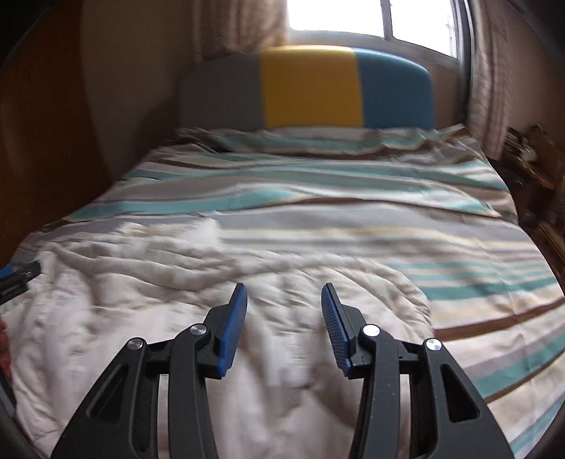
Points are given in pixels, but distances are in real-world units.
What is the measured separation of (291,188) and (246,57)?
636 millimetres

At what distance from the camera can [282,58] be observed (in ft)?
2.020

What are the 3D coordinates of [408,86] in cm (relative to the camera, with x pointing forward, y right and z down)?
(63.7, 52.4, -63.2)

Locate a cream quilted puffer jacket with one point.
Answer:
[184, 304]

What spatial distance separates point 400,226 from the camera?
265 mm

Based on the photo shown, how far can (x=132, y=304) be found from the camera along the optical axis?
0.484ft

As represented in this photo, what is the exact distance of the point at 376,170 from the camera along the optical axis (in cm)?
50.6

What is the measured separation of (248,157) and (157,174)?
0.291 metres

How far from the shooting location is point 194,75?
0.654m

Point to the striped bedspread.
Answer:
(353, 198)

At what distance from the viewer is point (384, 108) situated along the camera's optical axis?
2.271 feet

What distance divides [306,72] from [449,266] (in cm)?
78.6

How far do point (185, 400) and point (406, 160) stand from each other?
2.512 ft

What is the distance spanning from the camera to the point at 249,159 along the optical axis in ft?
2.103

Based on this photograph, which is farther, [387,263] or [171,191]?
[171,191]

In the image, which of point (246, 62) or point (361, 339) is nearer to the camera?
point (361, 339)

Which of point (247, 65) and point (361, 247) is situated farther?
point (247, 65)

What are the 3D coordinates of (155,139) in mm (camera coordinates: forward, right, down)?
(1083, -791, -609)

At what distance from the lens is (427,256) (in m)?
0.230
